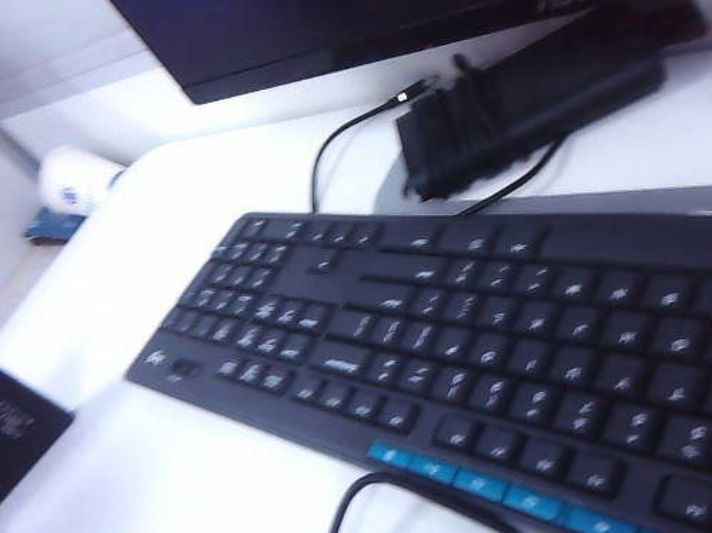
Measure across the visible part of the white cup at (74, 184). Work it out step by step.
Physical size ~ 7.0 cm
Edge pixels: (63, 213), (88, 152)
Size in pixels = sqrt((88 - 63)**2 + (213 - 152)**2) = 66 px
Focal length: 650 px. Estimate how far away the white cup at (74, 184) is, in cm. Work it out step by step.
Depth = focal length * physical size / size in pixels = 650 * 7.0 / 66 = 68.9 cm
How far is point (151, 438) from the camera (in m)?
0.386
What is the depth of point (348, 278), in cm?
35.1
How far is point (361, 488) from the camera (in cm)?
27.9
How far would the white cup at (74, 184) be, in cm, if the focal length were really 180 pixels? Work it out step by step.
Depth = focal length * physical size / size in pixels = 180 * 7.0 / 66 = 19.1 cm
